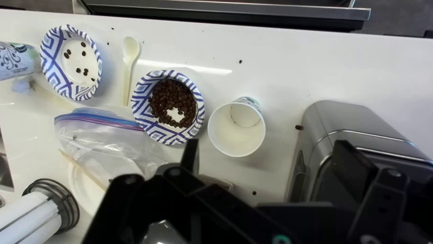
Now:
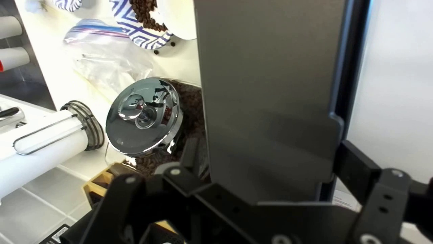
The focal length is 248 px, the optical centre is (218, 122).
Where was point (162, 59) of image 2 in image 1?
[175, 151]
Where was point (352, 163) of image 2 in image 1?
on the gripper
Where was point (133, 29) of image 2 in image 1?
[150, 125]
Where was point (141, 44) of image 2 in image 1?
[159, 140]
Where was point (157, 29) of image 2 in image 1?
[172, 124]
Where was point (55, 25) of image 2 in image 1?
[42, 105]
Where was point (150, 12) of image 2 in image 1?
[167, 110]
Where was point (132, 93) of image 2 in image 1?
hidden
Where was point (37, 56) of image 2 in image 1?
[3, 132]
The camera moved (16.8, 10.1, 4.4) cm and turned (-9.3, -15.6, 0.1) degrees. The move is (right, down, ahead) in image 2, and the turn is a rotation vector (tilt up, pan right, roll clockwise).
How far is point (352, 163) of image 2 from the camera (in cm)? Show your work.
In image 1: it moves with the camera, so can't triangulate
Depth ~ 13.7 cm
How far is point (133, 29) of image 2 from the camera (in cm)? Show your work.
In image 1: (150, 125)
Lens distortion: small
Without the rotation = (150, 125) rotated by (9.3, 15.6, -0.1) degrees = (219, 85)
Shift in x = 219 - 133 = 86 px
Pixels from centre = 219 - 218 = 1 px
Depth = (focal length * move right - pixels from centre * move ahead) / shift = (248 * 16.8 - 1 * 4.4) / 86 = (4166.4 - 4.4) / 86 = 4162 / 86 = 48.4 cm
